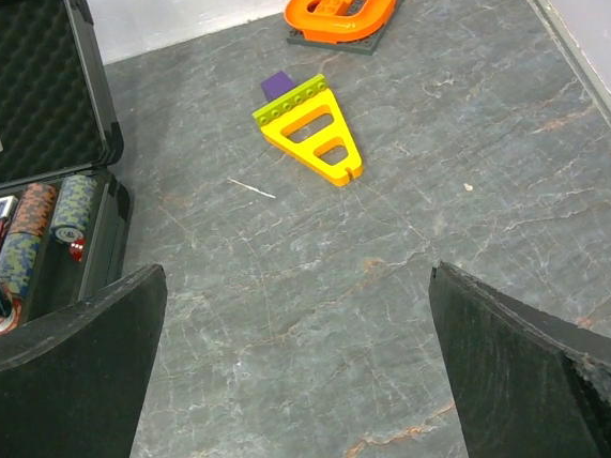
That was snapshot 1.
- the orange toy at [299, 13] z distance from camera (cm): 61.7
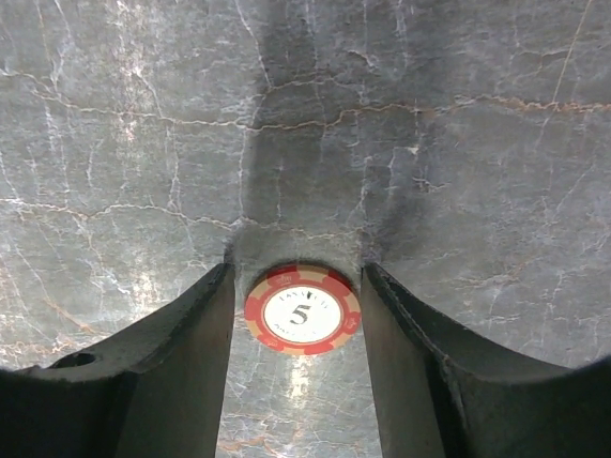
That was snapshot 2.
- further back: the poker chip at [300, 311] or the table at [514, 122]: poker chip
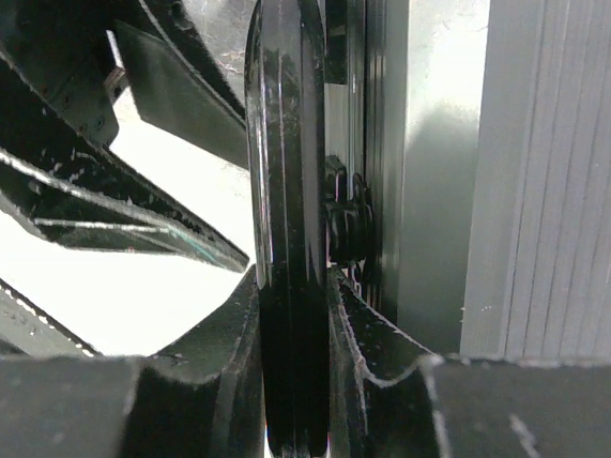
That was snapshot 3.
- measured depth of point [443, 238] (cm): 12.0
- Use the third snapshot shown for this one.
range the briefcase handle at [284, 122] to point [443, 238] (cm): 5.4
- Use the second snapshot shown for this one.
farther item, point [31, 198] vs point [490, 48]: point [31, 198]
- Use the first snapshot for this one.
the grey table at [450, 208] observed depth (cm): 45.0
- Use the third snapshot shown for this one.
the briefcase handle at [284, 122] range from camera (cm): 9.2
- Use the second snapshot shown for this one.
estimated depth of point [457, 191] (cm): 13.5
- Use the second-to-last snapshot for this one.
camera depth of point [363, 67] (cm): 11.6
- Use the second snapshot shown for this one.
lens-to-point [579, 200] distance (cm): 13.7
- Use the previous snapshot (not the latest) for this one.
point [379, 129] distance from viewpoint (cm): 12.5
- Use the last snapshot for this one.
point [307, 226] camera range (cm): 9.8
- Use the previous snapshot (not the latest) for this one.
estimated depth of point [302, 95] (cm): 12.0
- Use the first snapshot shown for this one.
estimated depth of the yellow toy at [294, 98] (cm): 54.1
